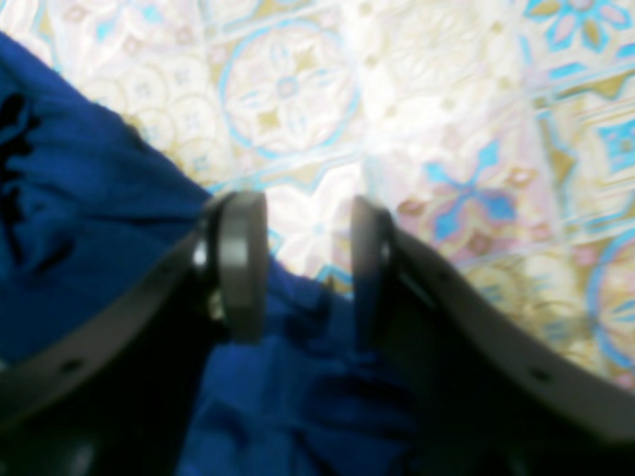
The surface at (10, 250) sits 0.209 m from the camera.
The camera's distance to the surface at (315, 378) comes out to 0.210 m.
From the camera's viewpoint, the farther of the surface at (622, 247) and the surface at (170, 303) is the surface at (622, 247).
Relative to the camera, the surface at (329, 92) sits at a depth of 0.220 m.
